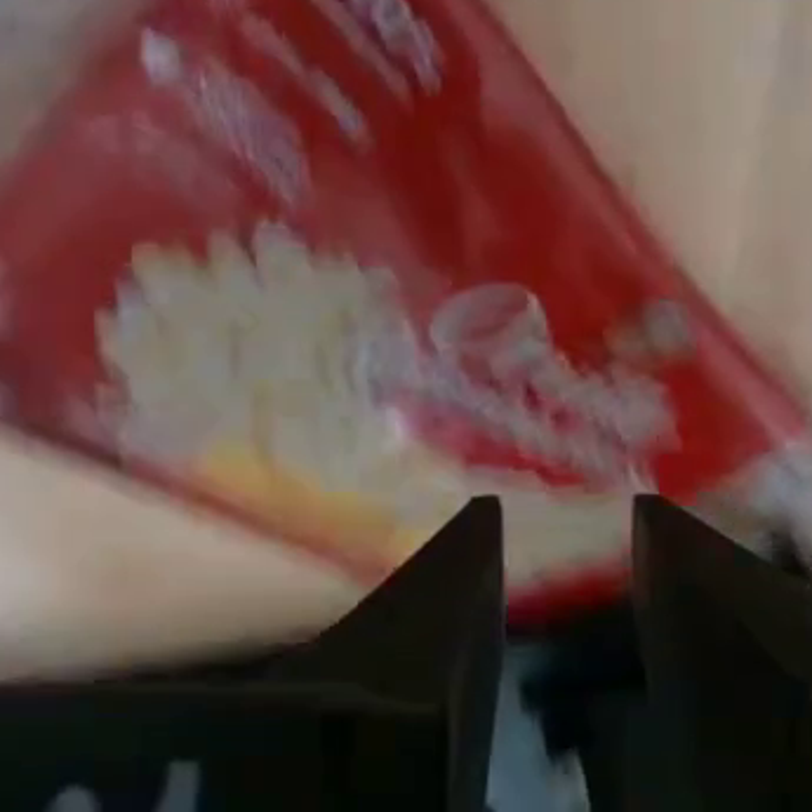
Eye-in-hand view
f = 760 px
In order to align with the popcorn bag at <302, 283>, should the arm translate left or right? Left
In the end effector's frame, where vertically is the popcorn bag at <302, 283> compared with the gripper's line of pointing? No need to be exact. Up by 30 millimetres
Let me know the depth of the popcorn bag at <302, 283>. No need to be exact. Around 116 millimetres
